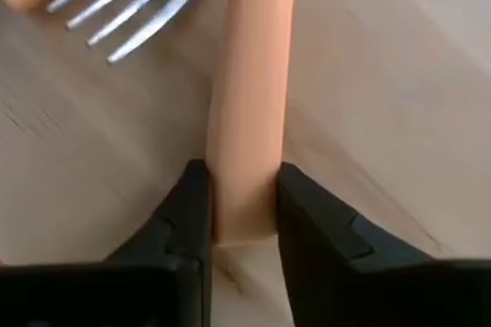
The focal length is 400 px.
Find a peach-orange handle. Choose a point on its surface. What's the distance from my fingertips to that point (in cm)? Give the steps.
Where the fingertips would meet: at (252, 178), depth ≈ 10.9 cm
Peach-orange handle: at (251, 78), depth ≈ 9.3 cm
Forward = object depth − fingertip depth = 9.3 − 10.9 = -1.6 cm
Right of the fingertips ≈ -0.2 cm
Down from the fingertips ≈ -2.6 cm
Total distance = √(forward² + right² + down²) = √((-1.6)² + (-0.2)² + (-2.6)²) = 3.1 cm
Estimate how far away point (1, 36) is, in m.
0.10
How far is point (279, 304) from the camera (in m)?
0.10
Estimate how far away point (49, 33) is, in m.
0.10
